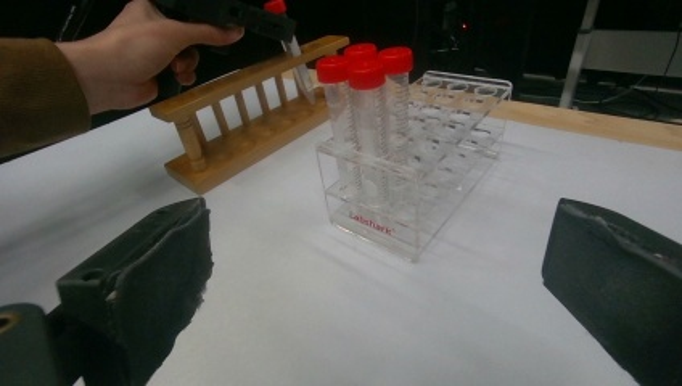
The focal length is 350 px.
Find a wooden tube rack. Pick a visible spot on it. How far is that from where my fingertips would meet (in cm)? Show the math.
Where the fingertips would meet: pixel (368, 213), depth ≈ 11.2 cm
Wooden tube rack: pixel (214, 158), depth ≈ 36.3 cm
Forward = object depth - fingertip depth = 36.3 - 11.2 = 25.1 cm
Right of the fingertips ≈ -13.9 cm
Down from the fingertips ≈ -4.2 cm
Total distance = √(forward² + right² + down²) = √(25.1² + (-13.9)² + (-4.2)²) = 29.0 cm
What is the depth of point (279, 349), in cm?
20.2
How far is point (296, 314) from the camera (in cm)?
22.0
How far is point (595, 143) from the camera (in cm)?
32.7
